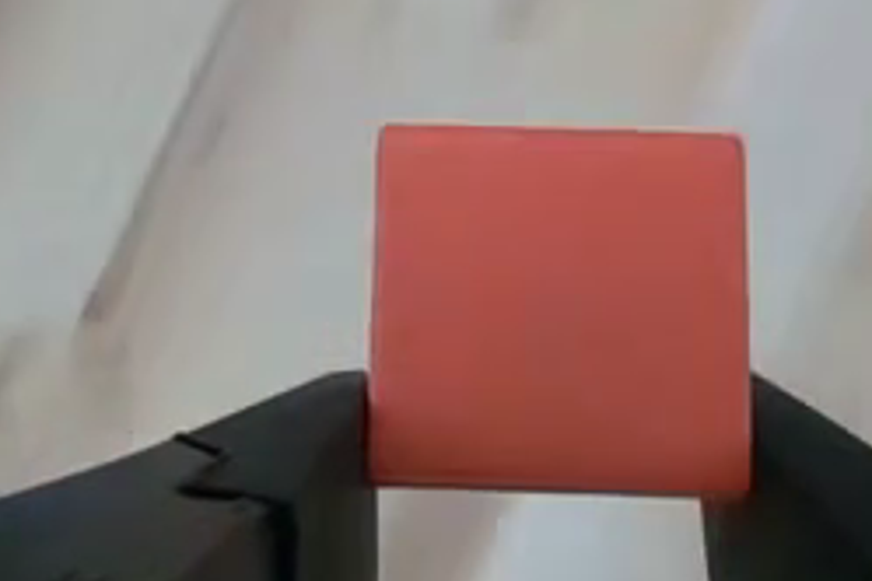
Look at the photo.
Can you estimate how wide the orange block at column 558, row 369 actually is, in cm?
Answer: 2.9
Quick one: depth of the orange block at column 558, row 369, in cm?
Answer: 8.8
